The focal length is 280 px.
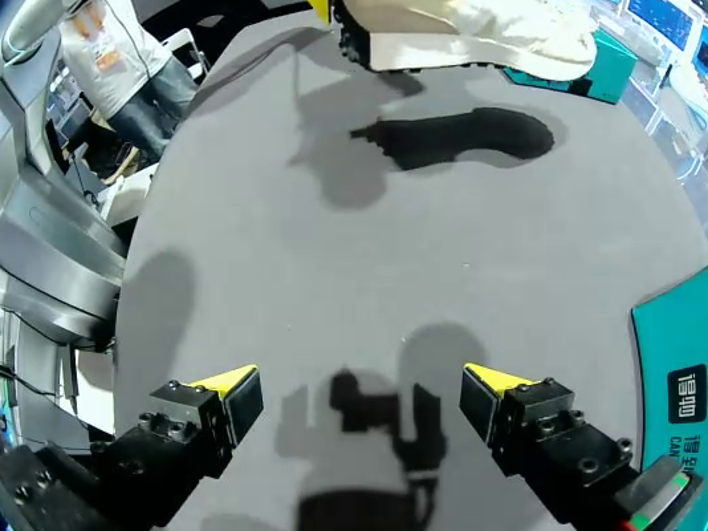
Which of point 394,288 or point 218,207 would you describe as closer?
point 394,288

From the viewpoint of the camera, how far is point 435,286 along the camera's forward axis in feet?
0.776

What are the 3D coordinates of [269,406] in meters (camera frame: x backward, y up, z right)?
(-0.211, -0.120, -0.073)

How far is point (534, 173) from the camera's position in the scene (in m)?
0.272

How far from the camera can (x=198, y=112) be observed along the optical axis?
418 mm

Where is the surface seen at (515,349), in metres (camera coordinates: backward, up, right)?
(-0.203, -0.071, 0.137)

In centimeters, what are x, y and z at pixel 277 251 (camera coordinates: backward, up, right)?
(-27.0, 1.4, -7.5)

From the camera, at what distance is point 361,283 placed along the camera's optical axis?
24.6 centimetres

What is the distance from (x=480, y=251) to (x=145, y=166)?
1.929m

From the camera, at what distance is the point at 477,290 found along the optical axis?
0.230 metres

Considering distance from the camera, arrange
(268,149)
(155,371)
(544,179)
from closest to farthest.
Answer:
(155,371)
(544,179)
(268,149)

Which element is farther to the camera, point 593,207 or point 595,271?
point 593,207

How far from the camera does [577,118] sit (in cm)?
30.9

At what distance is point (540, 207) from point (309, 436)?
12.55 inches

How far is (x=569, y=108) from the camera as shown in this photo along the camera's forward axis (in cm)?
32.1

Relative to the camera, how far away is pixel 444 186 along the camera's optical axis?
0.277 meters

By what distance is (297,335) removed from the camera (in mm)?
234

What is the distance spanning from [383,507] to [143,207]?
1.564 feet

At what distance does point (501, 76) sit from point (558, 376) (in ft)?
1.559

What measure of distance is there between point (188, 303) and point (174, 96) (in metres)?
1.044

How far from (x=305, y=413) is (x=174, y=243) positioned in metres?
0.250

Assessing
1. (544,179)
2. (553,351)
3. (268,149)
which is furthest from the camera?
(268,149)

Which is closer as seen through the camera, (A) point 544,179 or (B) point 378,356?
(B) point 378,356
